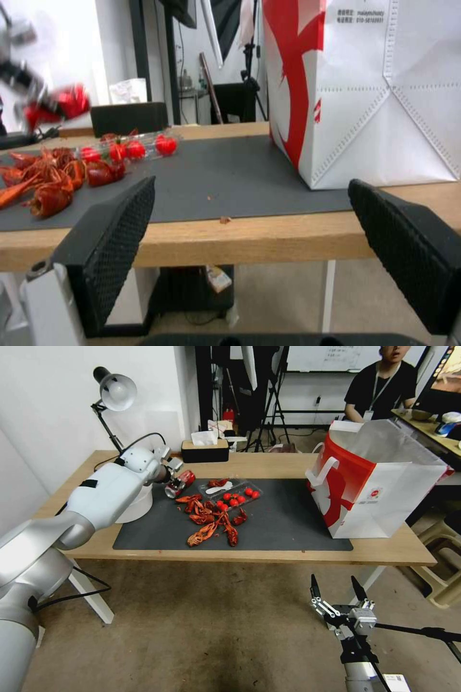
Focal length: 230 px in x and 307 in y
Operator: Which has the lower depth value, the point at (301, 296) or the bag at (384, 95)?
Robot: The bag at (384, 95).
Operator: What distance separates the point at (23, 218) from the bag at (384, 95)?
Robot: 18.1 inches.
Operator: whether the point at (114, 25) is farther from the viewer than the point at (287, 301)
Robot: No.
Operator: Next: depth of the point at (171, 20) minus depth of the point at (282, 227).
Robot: 44.8 inches.
